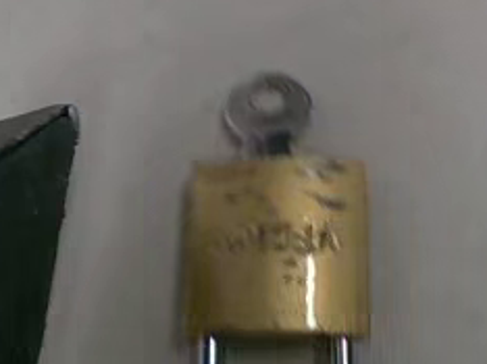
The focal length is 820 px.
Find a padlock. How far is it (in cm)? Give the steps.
Location: (273, 217)
Edges: (186, 287), (367, 287)
Span in pixels = 367 - 186 = 181 px
True span ≈ 2.2 cm
Depth = focal length * true span / span in pixels = 820 * 2.2 / 181 = 10.0 cm
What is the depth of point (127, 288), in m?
0.104
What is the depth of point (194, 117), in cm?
11.4
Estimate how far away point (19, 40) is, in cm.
12.1
